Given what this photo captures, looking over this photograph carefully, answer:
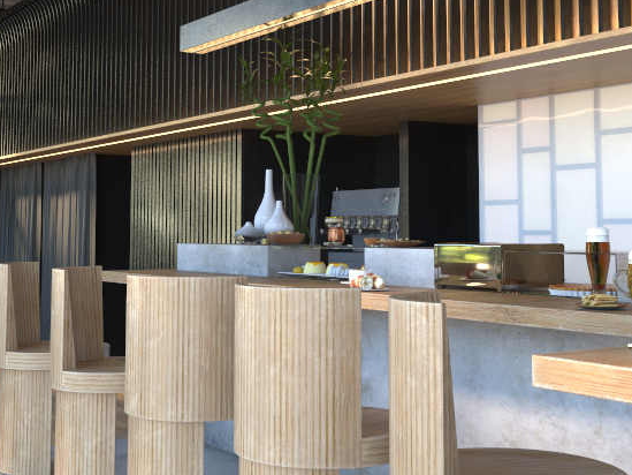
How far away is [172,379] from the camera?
138 inches

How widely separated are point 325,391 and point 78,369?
1.72 m

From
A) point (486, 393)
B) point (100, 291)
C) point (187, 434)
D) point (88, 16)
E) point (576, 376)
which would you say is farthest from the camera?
point (88, 16)

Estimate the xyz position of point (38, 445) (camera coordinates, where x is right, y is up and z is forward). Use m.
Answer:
(-1.27, -0.95, 4.83)

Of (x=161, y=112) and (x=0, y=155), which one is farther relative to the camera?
(x=0, y=155)

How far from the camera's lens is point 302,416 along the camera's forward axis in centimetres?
282

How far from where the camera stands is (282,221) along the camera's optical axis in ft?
17.0

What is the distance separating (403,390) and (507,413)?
1.45m

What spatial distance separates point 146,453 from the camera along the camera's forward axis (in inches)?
141

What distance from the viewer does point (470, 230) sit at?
725cm

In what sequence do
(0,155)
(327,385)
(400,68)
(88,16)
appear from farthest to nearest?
1. (0,155)
2. (88,16)
3. (400,68)
4. (327,385)

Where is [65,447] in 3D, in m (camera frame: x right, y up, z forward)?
(-1.01, -0.84, 4.22)

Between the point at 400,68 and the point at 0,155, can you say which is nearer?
the point at 400,68

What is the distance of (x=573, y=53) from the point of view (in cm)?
432

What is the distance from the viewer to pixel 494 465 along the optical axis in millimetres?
2503

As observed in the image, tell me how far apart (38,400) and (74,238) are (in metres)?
5.56

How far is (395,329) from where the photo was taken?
2.36 metres

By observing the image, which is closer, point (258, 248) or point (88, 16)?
point (258, 248)

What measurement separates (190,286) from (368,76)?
225cm

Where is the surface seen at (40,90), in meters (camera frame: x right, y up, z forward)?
(-2.67, 1.42, 9.83)

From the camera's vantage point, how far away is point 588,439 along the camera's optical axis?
3353mm

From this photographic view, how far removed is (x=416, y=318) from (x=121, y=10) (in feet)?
21.2

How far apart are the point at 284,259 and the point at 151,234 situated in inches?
164
